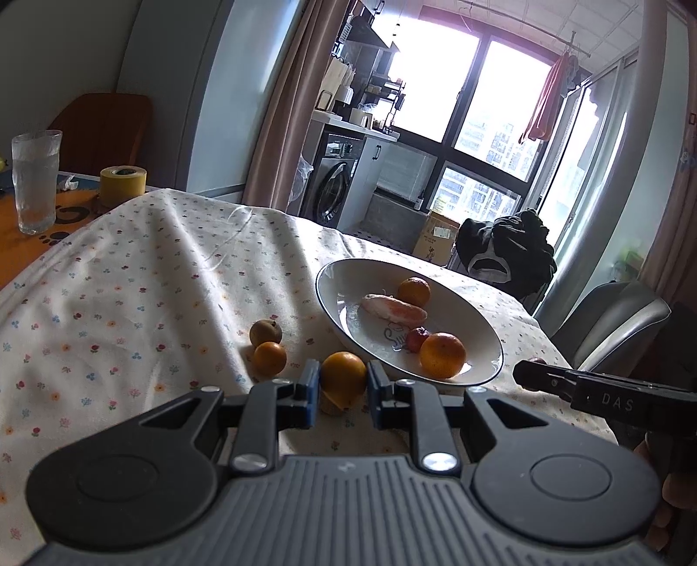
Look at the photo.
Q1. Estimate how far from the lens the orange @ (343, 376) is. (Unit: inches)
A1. 5.0 inches, roughly.

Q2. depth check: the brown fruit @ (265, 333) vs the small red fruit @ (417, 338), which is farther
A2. the small red fruit

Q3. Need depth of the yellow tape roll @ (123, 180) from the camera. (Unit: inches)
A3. Its depth is about 14.6 inches.

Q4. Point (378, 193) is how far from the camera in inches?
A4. Close to 110.1 inches.

